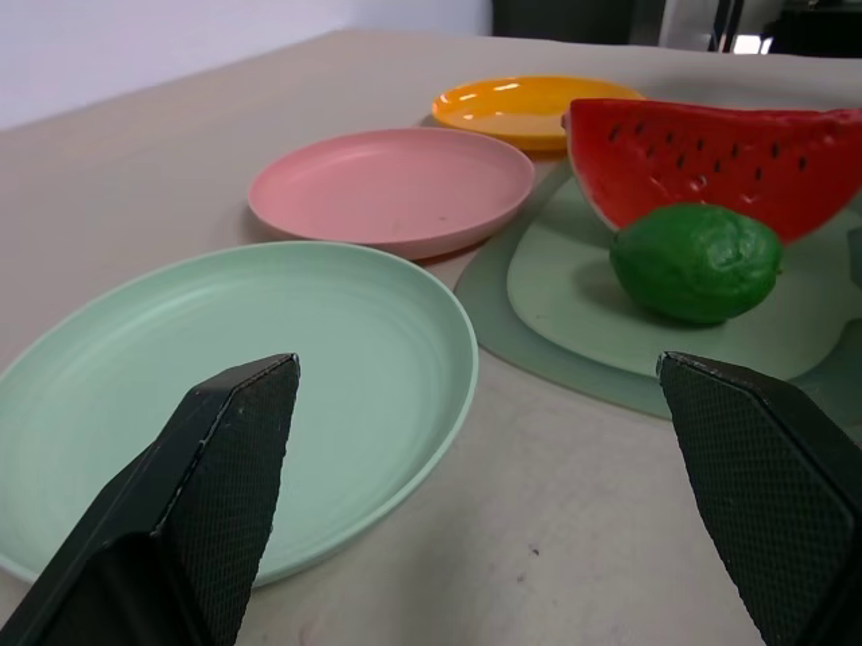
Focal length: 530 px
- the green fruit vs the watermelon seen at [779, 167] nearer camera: green fruit
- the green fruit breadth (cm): 6.7
